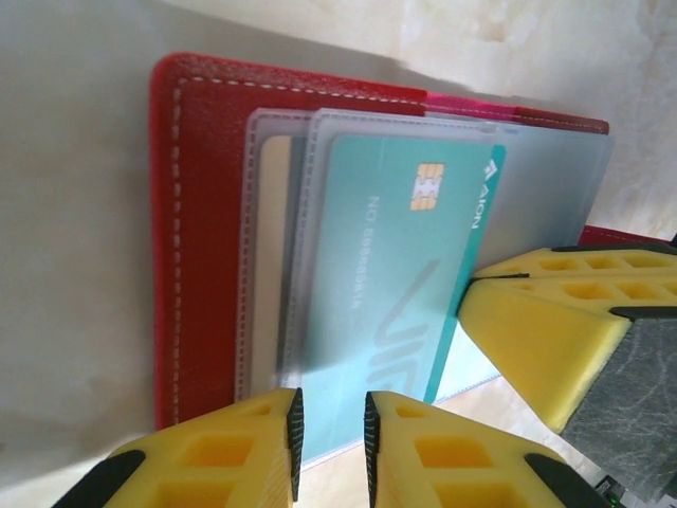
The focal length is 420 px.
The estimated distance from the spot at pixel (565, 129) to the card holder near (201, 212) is 12.1cm.
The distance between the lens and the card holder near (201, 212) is 7.2cm.
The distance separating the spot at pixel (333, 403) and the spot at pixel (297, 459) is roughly 2.2cm.
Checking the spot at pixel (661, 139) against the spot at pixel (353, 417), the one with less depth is the spot at pixel (353, 417).
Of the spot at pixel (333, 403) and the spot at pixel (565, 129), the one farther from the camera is the spot at pixel (565, 129).
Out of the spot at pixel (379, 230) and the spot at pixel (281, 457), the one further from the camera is the spot at pixel (379, 230).
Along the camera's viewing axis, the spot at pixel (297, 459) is 9.3cm out.
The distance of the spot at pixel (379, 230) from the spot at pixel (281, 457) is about 5.1cm.
